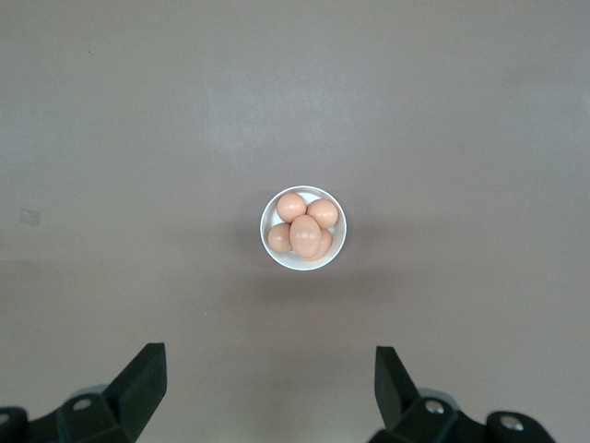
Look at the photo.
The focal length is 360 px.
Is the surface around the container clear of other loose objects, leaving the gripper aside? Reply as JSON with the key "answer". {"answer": "yes"}
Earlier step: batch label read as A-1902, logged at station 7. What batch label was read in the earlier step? The batch label was A-1902.
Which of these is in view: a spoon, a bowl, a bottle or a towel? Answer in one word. Bowl
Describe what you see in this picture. A small round container holding several brown eggs sits on a plain grey surface, seen from above. Two black gripper fingers reach in from the bottom left and bottom right corners.
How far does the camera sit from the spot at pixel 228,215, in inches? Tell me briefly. About 21.3 inches from the camera.
